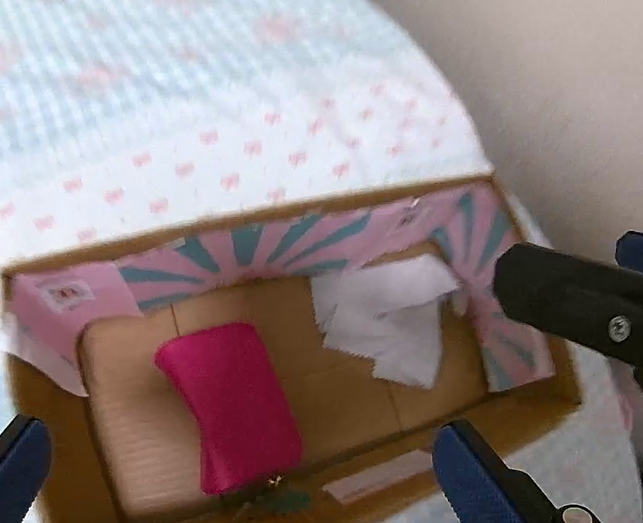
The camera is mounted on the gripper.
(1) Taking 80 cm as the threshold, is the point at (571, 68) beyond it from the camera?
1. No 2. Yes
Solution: 1
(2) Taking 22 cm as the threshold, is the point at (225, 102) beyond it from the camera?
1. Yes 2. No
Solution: 1
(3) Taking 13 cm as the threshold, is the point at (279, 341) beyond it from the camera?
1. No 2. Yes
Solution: 2
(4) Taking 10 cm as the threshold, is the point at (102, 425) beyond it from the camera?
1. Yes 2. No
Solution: 1
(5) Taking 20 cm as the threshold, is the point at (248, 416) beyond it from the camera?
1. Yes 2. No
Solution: 1
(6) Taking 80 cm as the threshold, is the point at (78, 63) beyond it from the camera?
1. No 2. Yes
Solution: 1
